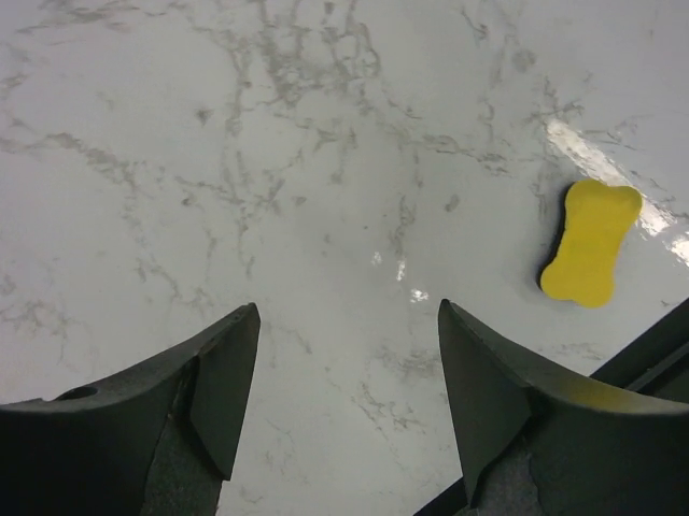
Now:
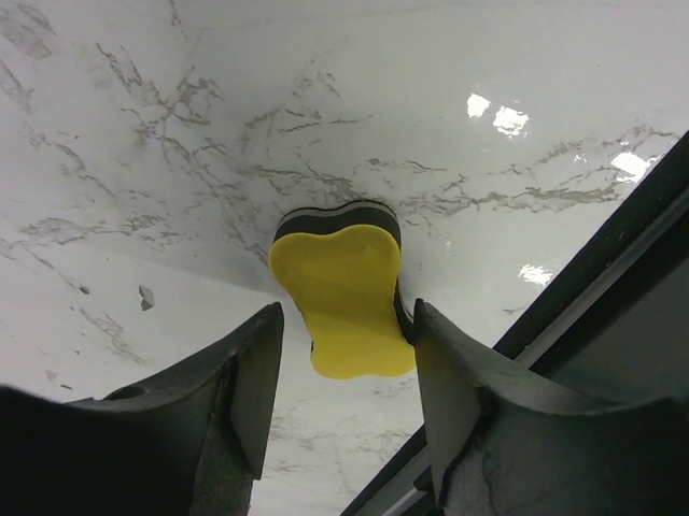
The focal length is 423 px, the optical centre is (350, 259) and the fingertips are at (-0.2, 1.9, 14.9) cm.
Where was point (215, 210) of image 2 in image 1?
[537, 166]
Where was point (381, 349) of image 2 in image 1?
[591, 282]
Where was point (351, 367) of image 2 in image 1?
[564, 290]
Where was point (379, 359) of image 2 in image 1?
[585, 290]
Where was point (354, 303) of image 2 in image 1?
[600, 234]
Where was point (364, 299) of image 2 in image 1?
[605, 235]
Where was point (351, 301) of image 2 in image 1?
[599, 232]
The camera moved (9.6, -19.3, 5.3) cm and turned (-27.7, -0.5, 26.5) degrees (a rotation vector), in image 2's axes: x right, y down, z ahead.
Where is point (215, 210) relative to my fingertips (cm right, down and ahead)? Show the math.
In image 1: (537, 166)
Lens distortion: small
Corrected for the turn = (537, 166) rotated by (27.7, 0.5, -26.5) degrees = (466, -206)
Shift in y = -206 - 210 = -416 px
Pixels from centre = -206 - 259 = -465 px
Depth = (focal length * move down - pixels from centre * move ahead) / shift = (423 * (-19.3) - (-465) * 5.3) / (-416) = (-8163.9 - (-2464.5)) / (-416) = -5699.4 / (-416) = 13.7 cm
Right of the camera = (x - centre x) * depth / focal length = (215 - 350) * 13.7 / 423 = -4.4 cm
Down from the camera = (y - centre y) * depth / focal length = (210 - 259) * 13.7 / 423 = -1.6 cm
From the fingertips = (right, down, depth) - fingertips = (-4.4, -1.6, 13.7) - (-0.2, 1.9, 14.9) = (-4.2, -3.5, -1.2) cm
Is that point where the fingertips would close? no
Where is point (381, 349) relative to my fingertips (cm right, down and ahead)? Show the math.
In image 1: (591, 282)
Lens distortion: small
Corrected for the turn = (591, 282) rotated by (27.7, 0.5, -26.5) degrees = (568, -66)
Shift in y = -66 - 349 = -415 px
Pixels from centre = -66 - 259 = -325 px
Depth = (focal length * move down - pixels from centre * move ahead) / shift = (423 * (-19.3) - (-325) * 5.3) / (-415) = (-8163.9 - (-1722.5)) / (-415) = -6441.4 / (-415) = 15.5 cm
Right of the camera = (x - centre x) * depth / focal length = (381 - 350) * 15.5 / 423 = 1.1 cm
Down from the camera = (y - centre y) * depth / focal length = (349 - 259) * 15.5 / 423 = 3.3 cm
From the fingertips = (right, down, depth) - fingertips = (1.1, 3.3, 15.5) - (-0.2, 1.9, 14.9) = (1.3, 1.4, 0.6) cm
Is that point where the fingertips would close? maybe
